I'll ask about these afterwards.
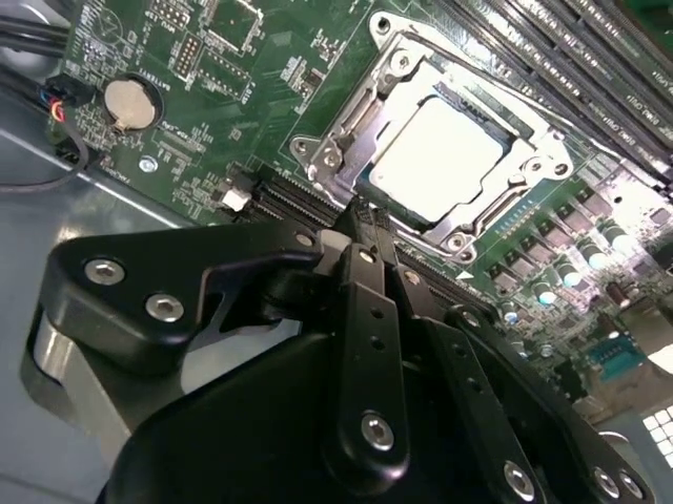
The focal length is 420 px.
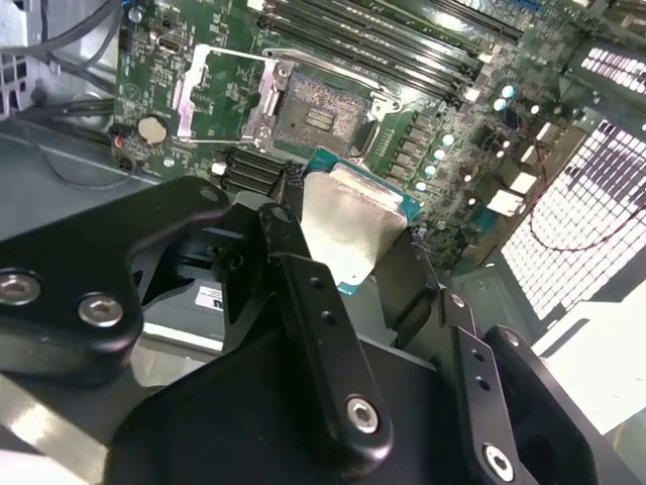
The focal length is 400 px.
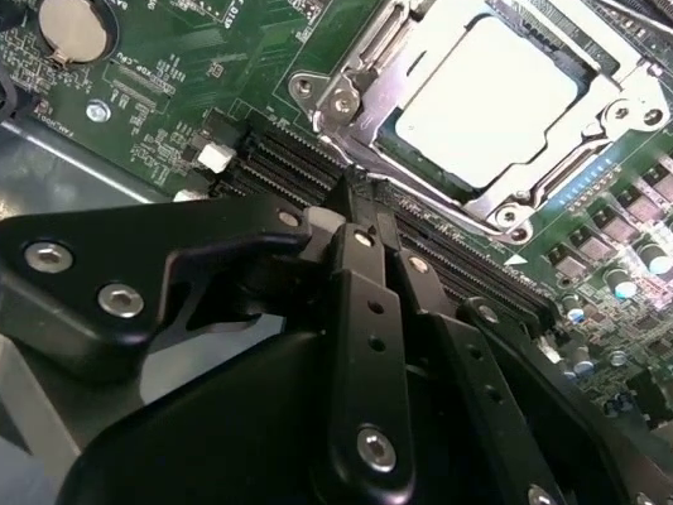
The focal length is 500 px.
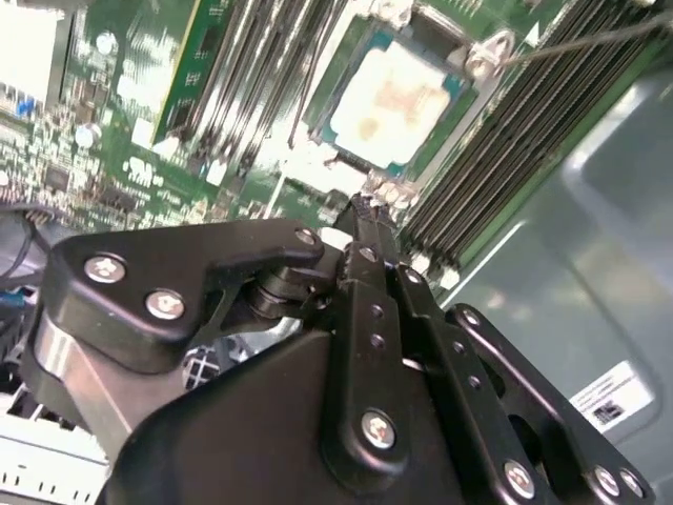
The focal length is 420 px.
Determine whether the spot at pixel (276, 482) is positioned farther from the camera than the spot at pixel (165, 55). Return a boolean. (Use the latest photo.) false
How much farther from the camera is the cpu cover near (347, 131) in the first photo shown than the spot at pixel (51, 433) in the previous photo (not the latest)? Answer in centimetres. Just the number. 10
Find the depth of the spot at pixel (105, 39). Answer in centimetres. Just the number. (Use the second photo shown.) 27
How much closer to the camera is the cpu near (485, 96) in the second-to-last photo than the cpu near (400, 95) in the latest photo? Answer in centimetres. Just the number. 4
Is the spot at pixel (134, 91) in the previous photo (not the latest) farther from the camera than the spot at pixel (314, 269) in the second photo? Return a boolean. true
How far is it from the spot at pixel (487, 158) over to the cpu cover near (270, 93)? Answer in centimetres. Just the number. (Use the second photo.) 17
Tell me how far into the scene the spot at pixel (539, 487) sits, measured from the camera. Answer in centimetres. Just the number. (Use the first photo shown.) 7
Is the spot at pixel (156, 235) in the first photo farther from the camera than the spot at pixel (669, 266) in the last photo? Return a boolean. false
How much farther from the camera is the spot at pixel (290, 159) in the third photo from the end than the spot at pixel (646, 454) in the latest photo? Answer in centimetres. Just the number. 18
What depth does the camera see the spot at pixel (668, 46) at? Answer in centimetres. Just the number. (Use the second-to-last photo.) 14
